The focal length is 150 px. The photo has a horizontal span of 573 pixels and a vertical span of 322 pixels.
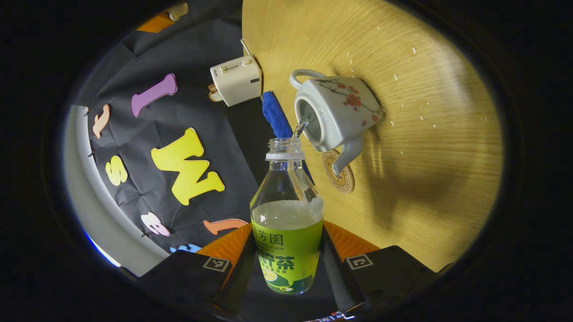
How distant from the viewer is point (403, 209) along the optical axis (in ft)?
0.402

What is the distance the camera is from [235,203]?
609 mm

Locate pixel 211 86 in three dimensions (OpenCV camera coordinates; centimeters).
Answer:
(-29.3, -33.1, 45.0)

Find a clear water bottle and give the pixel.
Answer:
(287, 242)

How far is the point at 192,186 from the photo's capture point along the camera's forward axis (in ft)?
1.799

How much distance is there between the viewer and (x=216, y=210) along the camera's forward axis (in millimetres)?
600

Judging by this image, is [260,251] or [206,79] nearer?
[260,251]

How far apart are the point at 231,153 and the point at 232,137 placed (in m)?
0.075

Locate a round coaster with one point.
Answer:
(343, 178)

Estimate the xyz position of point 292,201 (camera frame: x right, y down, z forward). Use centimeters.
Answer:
(0.4, 3.0, 9.1)

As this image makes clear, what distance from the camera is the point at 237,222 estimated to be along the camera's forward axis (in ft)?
2.071

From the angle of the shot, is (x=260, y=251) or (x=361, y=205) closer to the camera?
(x=260, y=251)

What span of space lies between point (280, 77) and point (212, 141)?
15.93 inches

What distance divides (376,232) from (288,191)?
0.213 m

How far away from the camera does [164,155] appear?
0.493m

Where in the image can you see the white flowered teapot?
(346, 110)

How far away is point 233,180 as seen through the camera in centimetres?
58.8

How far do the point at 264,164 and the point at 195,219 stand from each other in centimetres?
49.6

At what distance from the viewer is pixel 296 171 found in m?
0.099

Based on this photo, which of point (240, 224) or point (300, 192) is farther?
point (240, 224)
